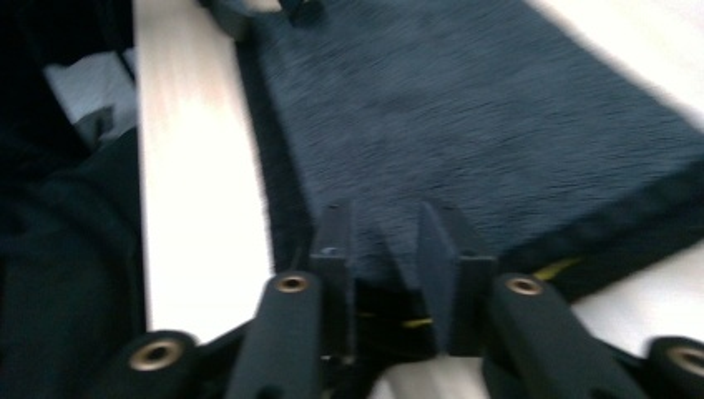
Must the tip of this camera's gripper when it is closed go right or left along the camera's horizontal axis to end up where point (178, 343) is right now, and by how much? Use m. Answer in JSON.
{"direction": "left", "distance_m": 0.036}

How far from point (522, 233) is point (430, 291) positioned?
0.037 m

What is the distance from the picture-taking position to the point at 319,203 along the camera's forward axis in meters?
0.131

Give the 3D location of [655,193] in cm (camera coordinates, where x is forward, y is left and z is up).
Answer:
(12.6, -10.8, 0.2)

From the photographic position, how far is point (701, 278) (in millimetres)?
116

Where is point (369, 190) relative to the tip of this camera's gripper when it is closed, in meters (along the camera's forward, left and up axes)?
(0.014, 0.002, 0.012)

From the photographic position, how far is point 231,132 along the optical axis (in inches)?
7.18

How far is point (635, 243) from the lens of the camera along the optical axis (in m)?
0.100

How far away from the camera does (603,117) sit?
150 mm

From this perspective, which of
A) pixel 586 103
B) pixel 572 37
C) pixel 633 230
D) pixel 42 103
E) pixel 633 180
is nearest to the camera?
pixel 633 230

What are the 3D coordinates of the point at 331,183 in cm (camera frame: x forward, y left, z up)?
(13.3, 0.7, 0.6)

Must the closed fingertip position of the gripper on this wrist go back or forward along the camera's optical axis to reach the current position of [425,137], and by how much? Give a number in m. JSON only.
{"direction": "forward", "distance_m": 0.027}

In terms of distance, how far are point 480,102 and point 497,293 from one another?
0.355 ft

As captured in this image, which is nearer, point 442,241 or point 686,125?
point 442,241

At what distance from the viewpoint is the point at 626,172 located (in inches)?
5.23

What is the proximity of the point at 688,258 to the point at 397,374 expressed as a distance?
105 mm

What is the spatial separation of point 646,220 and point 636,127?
0.203 ft

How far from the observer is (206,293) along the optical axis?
0.455 feet

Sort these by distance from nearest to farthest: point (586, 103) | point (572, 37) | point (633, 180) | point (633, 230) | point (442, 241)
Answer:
point (442, 241), point (633, 230), point (633, 180), point (586, 103), point (572, 37)

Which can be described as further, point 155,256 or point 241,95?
point 241,95

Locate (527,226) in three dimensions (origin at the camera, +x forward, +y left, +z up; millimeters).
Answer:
(104, -51, -8)

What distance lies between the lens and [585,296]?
9.7 cm

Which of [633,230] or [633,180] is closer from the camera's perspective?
[633,230]

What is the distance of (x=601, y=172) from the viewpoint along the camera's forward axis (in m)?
0.135

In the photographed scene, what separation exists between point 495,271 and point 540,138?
3.65 inches

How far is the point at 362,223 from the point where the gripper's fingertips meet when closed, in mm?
7

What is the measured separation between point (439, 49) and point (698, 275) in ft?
0.460
